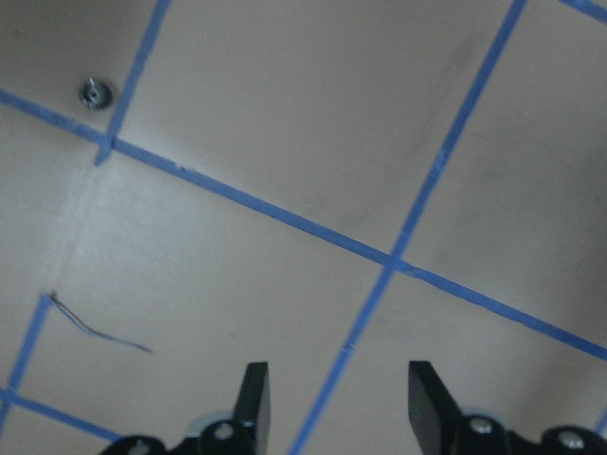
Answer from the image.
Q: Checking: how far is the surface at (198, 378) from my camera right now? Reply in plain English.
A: Maybe 38 centimeters.
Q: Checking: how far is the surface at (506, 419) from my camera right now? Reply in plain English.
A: Maybe 39 centimeters.
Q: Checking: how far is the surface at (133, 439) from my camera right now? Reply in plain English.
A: Maybe 10 centimeters.
